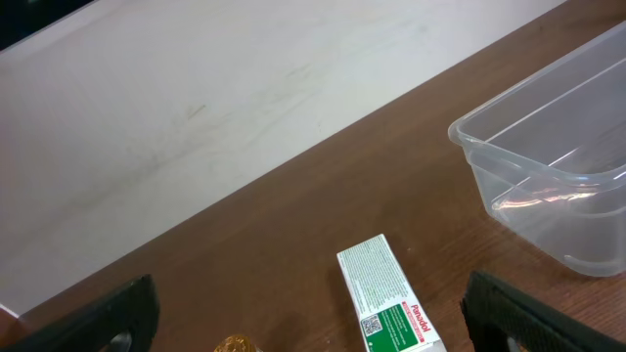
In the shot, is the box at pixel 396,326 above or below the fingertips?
below
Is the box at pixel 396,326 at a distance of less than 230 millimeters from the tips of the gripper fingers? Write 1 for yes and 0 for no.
1
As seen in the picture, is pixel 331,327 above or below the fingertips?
below
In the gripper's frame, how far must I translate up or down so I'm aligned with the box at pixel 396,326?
126 millimeters down
